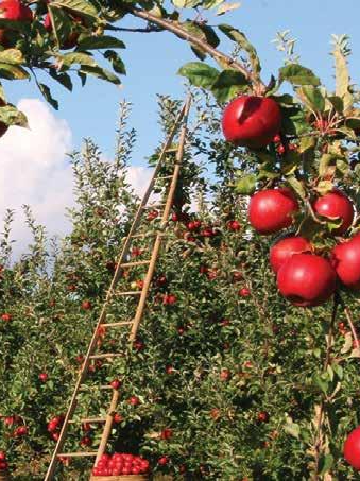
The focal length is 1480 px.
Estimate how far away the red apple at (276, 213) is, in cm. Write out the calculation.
Opposite edges: (248, 209), (297, 209)
Actual size ~ 6.4 cm
Size in pixels = 297 - 248 = 49 px
Depth = focal length * actual size / size in pixels = 1480 * 6.4 / 49 = 193.3 cm
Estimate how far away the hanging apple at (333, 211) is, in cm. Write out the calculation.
Opposite edges: (318, 197), (351, 224)
Actual size ~ 5.3 cm
Size in pixels = sqrt((351 - 318)**2 + (224 - 197)**2) = 43 px
Depth = focal length * actual size / size in pixels = 1480 * 5.3 / 43 = 182.4 cm
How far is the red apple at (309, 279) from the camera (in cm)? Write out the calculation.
Opposite edges: (276, 279), (336, 279)
Actual size ~ 7.4 cm
Size in pixels = 336 - 276 = 60 px
Depth = focal length * actual size / size in pixels = 1480 * 7.4 / 60 = 182.5 cm
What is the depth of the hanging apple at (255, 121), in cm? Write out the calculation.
Opposite edges: (221, 121), (281, 121)
Actual size ~ 7.4 cm
Size in pixels = 281 - 221 = 60 px
Depth = focal length * actual size / size in pixels = 1480 * 7.4 / 60 = 182.5 cm
